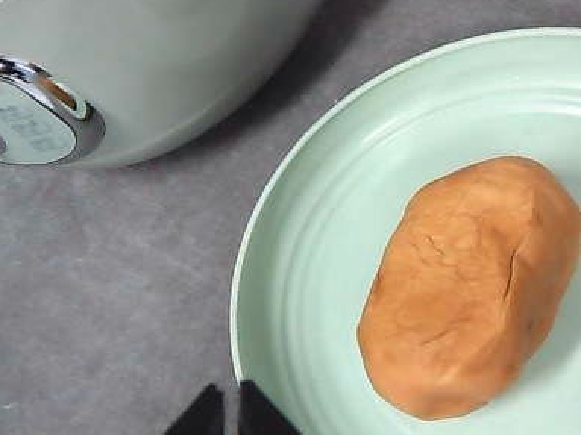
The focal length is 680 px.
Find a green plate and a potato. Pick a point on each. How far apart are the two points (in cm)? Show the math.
Green plate: pixel (336, 184), depth ≈ 29.2 cm
Potato: pixel (475, 285), depth ≈ 20.5 cm
Difference in the image plane ≈ 4.7 cm
Depth difference = 29.2 - 20.5 = 8.7 cm
Total distance = sqrt(difference in the image plane^2 + depth difference^2) = sqrt(4.7^2 + 8.7^2) = 9.9 cm
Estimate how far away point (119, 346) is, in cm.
32.9
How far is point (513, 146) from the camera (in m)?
0.27
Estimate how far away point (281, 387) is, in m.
0.27
